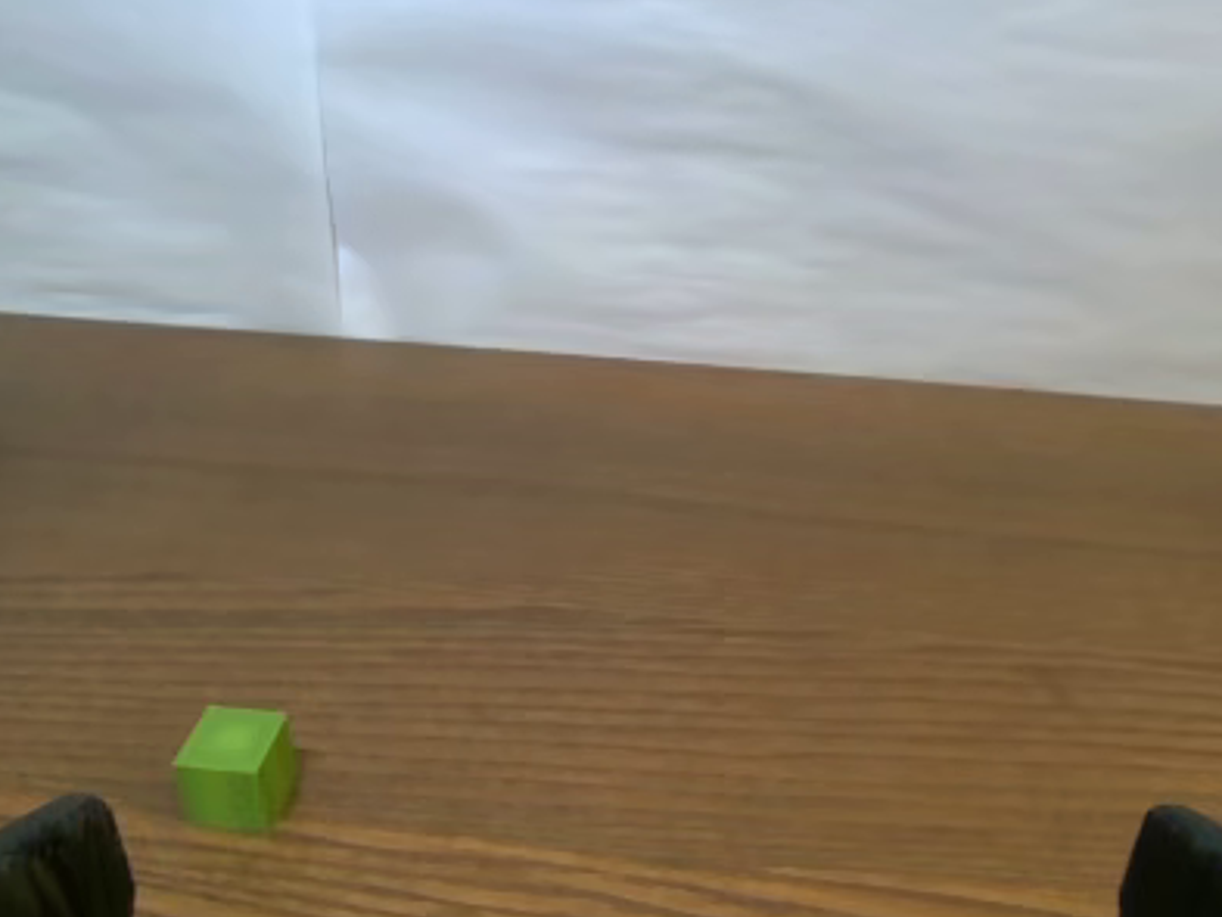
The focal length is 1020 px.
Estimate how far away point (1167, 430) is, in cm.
58.7
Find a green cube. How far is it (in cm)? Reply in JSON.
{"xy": [240, 756], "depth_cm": 30.3}
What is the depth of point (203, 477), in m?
0.499
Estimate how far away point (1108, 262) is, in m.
0.578
